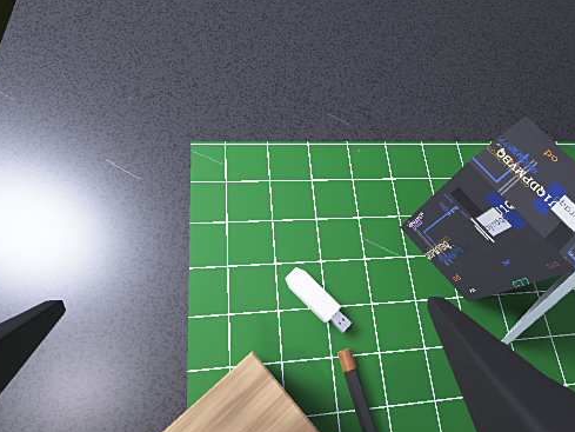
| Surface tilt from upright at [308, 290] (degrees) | 89 |
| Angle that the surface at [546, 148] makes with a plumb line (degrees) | 90 |
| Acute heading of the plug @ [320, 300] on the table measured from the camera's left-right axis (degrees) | 45 |
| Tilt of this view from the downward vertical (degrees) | 24 |
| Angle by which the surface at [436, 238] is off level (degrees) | 90 |
